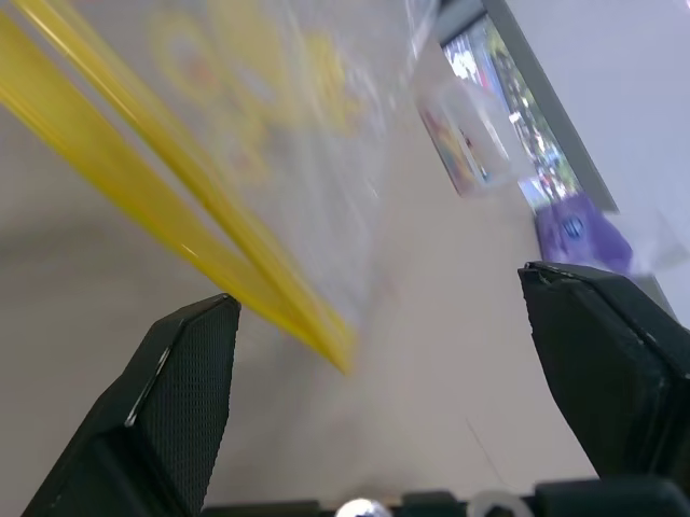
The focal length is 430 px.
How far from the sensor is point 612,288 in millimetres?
71

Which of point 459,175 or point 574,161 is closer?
point 459,175

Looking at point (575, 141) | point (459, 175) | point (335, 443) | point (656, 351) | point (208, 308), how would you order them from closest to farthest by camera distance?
point (656, 351)
point (208, 308)
point (335, 443)
point (459, 175)
point (575, 141)

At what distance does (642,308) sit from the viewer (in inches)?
2.59

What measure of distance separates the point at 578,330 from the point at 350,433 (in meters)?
0.106

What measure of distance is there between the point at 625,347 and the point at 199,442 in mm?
71

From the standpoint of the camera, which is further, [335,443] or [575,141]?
[575,141]

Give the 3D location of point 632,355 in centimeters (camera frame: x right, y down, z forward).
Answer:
(4.2, 1.4, 6.1)

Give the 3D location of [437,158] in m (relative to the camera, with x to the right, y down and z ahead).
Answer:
(0.079, -0.082, 0.353)

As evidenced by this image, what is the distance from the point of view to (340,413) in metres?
0.157

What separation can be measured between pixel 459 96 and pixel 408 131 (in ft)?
0.334

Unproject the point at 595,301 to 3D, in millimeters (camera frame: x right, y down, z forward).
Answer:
(42, 7, 71)

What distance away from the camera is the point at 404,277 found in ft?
0.762

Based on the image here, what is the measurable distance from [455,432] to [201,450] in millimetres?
170

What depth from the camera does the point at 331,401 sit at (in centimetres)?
15.5

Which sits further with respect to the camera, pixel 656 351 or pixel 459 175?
pixel 459 175

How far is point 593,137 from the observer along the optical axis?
60.9cm

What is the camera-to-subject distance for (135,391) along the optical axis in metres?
0.063

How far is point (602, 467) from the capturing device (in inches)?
2.75

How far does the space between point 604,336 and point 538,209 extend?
17.86 inches

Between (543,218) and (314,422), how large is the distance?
0.409m

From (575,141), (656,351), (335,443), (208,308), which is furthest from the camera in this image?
(575,141)

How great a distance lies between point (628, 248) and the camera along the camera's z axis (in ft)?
1.412
